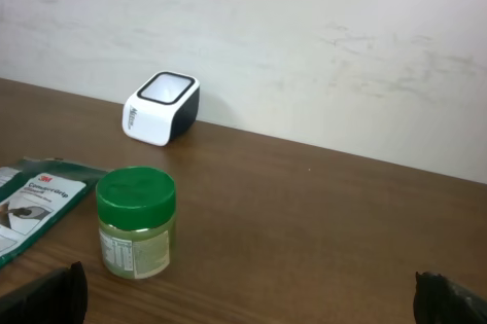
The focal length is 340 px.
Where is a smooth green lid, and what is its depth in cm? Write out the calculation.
Pixel: (137, 187)
Endpoints: (97, 198), (174, 198)
Size in pixels = 174 − 97 = 77 px
Actual size ≈ 6.1 cm
Depth = focal length × actual size ÷ size in pixels = 340 × 6.1 ÷ 77 = 26.9 cm
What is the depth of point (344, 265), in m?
0.355
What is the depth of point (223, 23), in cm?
55.7
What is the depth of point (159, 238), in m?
0.285
